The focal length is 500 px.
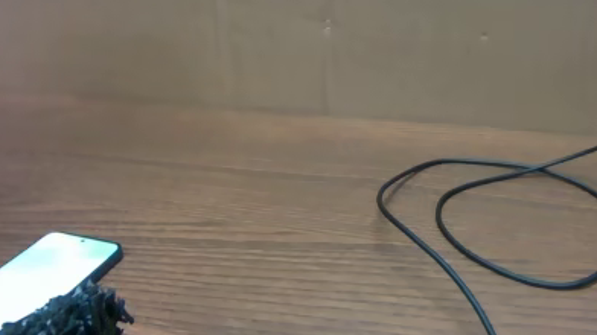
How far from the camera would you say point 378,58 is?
1.965ft

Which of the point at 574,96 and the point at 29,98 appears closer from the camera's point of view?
the point at 574,96

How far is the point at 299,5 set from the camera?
60.2 cm

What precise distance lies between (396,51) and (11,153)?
46.1cm

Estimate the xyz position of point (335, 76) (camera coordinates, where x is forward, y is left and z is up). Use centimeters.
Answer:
(62.7, -4.9, 11.6)

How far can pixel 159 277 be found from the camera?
397 millimetres

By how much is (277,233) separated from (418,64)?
0.287m

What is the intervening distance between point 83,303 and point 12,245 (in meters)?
0.411

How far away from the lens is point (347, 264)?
39.2 centimetres

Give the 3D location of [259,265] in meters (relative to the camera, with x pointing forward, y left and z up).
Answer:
(0.399, 0.029, -0.076)

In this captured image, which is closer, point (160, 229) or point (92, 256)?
point (92, 256)

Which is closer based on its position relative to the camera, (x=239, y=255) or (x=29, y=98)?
(x=239, y=255)

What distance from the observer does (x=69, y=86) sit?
767 mm

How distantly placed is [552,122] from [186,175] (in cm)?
42.7

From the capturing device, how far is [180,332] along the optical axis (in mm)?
347

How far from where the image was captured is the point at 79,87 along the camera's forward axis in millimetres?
763

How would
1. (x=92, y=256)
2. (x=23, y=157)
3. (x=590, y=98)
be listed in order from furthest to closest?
(x=23, y=157), (x=590, y=98), (x=92, y=256)

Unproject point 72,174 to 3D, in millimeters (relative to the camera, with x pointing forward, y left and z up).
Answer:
(553, 234, -6)

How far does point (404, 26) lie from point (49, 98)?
525 millimetres

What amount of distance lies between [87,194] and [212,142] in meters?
0.146

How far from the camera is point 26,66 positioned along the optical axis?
2.547ft

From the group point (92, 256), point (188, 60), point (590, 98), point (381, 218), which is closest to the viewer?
point (92, 256)

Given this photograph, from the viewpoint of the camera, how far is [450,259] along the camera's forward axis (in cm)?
38.6
